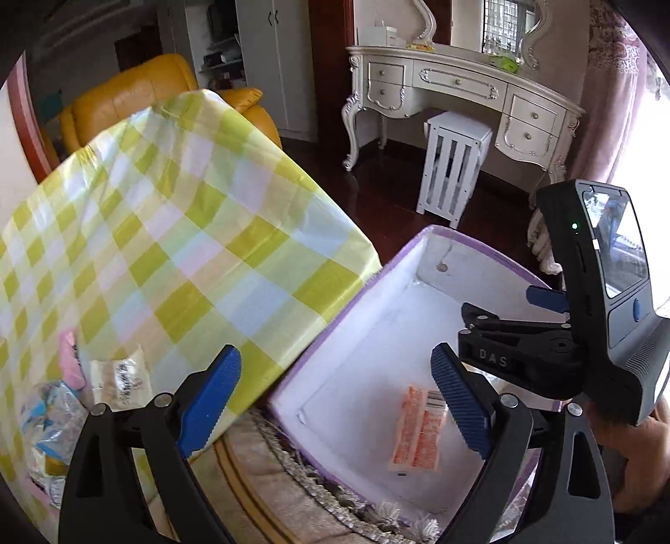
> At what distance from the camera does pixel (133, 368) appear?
17.8 cm
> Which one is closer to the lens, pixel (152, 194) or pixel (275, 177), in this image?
Pixel (275, 177)
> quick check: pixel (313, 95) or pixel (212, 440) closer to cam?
Pixel (212, 440)
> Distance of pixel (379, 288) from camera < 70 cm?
Yep
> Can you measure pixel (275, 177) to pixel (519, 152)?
113.2 cm
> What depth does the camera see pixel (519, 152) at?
83.1 cm
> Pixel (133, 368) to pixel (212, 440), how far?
10.3 cm
